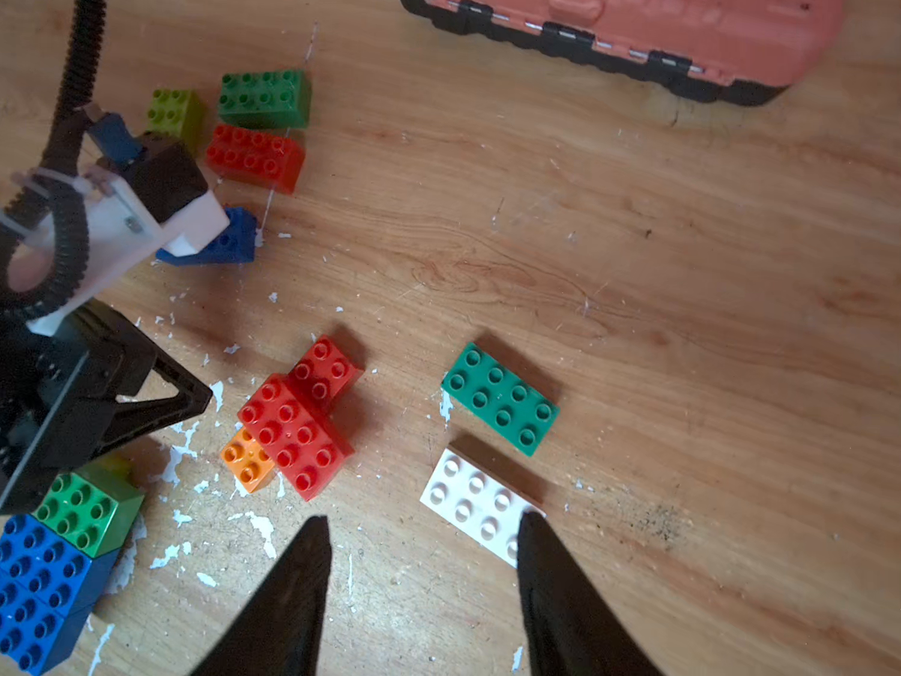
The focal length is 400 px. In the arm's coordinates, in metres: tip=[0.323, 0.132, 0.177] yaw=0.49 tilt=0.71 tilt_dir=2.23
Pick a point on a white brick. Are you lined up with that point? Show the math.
White brick: pixel (475, 503)
Where the gripper would land if it went straight down: (464, 462)
Offset right in the image ≈ 0.006 m
Offset up in the image ≈ -0.020 m
Image right, in the arm's axes = (cos(yaw), sin(yaw)) = (cos(0.49), sin(0.49)) = (0.882, 0.471)
Image up, in the arm's axes = (-sin(yaw), cos(yaw)) = (-0.471, 0.882)
Move = offset right * image right + offset up * image up = 0.006 * (0.882, 0.471) + (-0.020) * (-0.471, 0.882) = (0.015, -0.015) m
Target = tip + move = (0.323, 0.132) + (0.015, -0.015) = (0.338, 0.117) m
Length of the move = sqrt(0.015^2 + (-0.015)^2) = 0.021 m
Lined up (within 0.02 m)? 0.021 >= 0.02, so no
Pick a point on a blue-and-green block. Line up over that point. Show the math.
Blue-and-green block: pixel (43, 571)
Where the gripper would land if it went straight down: (464, 462)
Offset right in the image ≈ -0.247 m
Offset up in the image ≈ -0.061 m
Image right, in the arm's axes = (cos(yaw), sin(yaw)) = (cos(0.49), sin(0.49)) = (0.882, 0.471)
Image up, in the arm's axes = (-sin(yaw), cos(yaw)) = (-0.471, 0.882)
Move = offset right * image right + offset up * image up = -0.247 * (0.882, 0.471) + (-0.061) * (-0.471, 0.882) = (-0.189, -0.170) m
Target = tip + move = (0.323, 0.132) + (-0.189, -0.170) = (0.134, -0.038) m
Length of the move = sqrt((-0.189)^2 + (-0.170)^2) = 0.254 m
Already lined up (within 0.02 m)? 0.254 >= 0.02, so no
